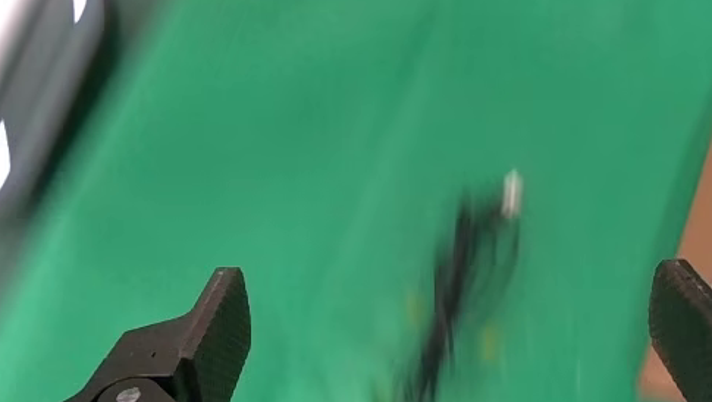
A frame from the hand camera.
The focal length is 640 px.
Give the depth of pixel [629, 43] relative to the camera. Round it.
Somewhere near 43 cm.

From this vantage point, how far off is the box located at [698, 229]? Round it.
About 42 cm.

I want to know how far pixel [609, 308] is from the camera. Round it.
Close to 41 cm.

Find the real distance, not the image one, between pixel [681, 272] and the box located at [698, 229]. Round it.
It comes to 33 cm.

